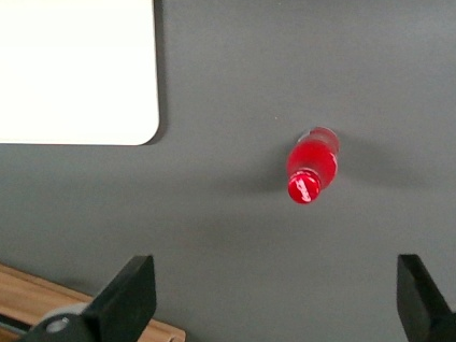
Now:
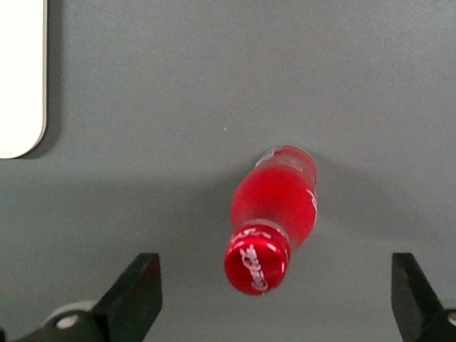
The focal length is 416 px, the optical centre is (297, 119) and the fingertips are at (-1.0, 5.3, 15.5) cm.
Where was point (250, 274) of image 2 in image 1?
[301, 193]
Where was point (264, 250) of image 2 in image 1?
[308, 181]
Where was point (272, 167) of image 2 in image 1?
[309, 140]
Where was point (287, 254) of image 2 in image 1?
[319, 183]
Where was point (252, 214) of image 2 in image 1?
[299, 165]
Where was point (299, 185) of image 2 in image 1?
[325, 150]
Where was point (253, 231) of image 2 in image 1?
[301, 172]
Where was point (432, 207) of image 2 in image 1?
[421, 164]
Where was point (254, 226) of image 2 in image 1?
[301, 170]
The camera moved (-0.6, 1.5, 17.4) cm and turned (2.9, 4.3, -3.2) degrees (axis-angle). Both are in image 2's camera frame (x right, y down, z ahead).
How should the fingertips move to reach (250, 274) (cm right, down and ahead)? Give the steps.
Match in image 1: (301, 193)
Lens distortion: small
Corrected for the turn = (301, 193) rotated by (-2.9, -4.3, 3.2) degrees = (265, 214)
Parallax in y = 214 - 274 = -60 px
Pixels from centre = 214 - 119 = 95 px
Depth = (focal length × move down - pixels from centre × move ahead) / parallax = (416 × 1.5 - 95 × 17.4) / (-60) = (624 - 1653) / (-60) = -1029 / (-60) = 17.1 cm
Right of the camera = (x - centre x) × depth / focal length = (250 - 297) × 17.1 / 416 = -1.9 cm
Down from the camera = (y - centre y) × depth / focal length = (274 - 119) × 17.1 / 416 = 6.4 cm
Offset = (right, down, depth) - fingertips = (-1.9, 6.4, 17.1) - (-1.0, 5.3, 15.5) = (-0.9, 1.1, 1.6) cm
Is that point where the fingertips would close? no
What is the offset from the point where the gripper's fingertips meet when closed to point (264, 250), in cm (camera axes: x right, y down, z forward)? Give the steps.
Match in image 1: (308, 181)
Lens distortion: small
Corrected for the turn = (308, 181) rotated by (-2.9, -4.3, 3.2) degrees = (273, 202)
Parallax in y = 202 - 250 = -48 px
Pixels from centre = 202 - 119 = 83 px
Depth = (focal length × move down - pixels from centre × move ahead) / parallax = (416 × 1.5 - 83 × 17.4) / (-48) = (624 - 1444.2) / (-48) = -820.2 / (-48) = 17.1 cm
Right of the camera = (x - centre x) × depth / focal length = (264 - 297) × 17.1 / 416 = -1.4 cm
Down from the camera = (y - centre y) × depth / focal length = (250 - 119) × 17.1 / 416 = 5.4 cm
Offset = (right, down, depth) - fingertips = (-1.4, 5.4, 17.1) - (-1.0, 5.3, 15.5) = (-0.4, 0.1, 1.6) cm
Is that point where the fingertips would close? maybe
